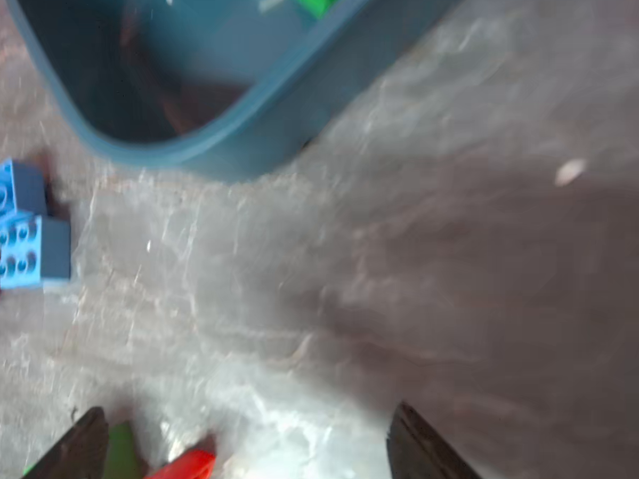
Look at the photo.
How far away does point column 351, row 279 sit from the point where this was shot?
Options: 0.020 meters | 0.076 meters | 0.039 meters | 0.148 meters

0.148 meters

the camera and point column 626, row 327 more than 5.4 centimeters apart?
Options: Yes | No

Yes

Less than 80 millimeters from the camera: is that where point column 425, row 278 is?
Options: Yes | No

No

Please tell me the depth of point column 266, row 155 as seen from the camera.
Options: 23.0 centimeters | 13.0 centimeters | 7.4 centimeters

13.0 centimeters

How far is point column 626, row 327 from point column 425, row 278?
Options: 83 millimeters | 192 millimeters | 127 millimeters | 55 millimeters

55 millimeters

